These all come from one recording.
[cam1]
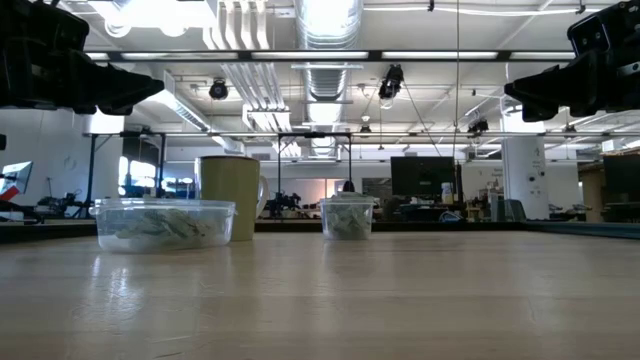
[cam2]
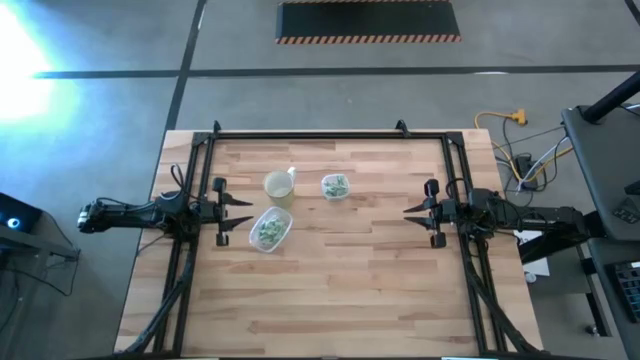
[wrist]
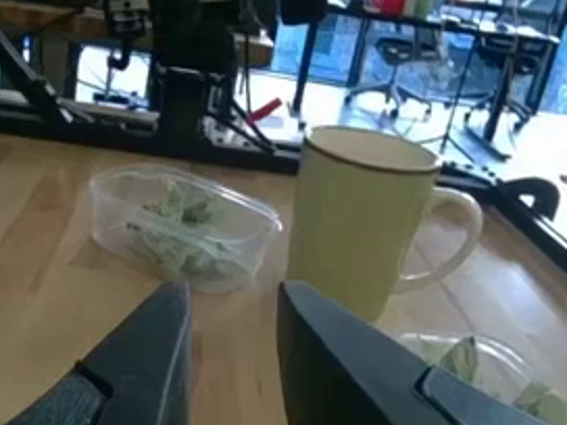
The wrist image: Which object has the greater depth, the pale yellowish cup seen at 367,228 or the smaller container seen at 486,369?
The pale yellowish cup sits farther back.
